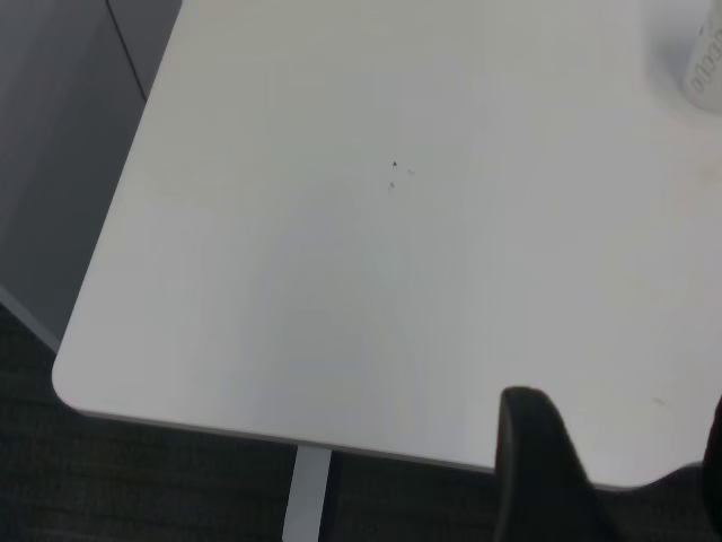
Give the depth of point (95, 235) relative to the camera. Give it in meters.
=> Roughly 1.067 meters
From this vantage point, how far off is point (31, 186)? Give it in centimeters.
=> Roughly 89.2 centimeters
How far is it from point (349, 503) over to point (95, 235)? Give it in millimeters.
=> Roughly 616 millimeters
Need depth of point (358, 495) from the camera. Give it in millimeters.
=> Roughly 1220 millimeters
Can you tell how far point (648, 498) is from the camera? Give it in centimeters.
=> Roughly 120.4 centimeters
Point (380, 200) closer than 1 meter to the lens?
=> Yes
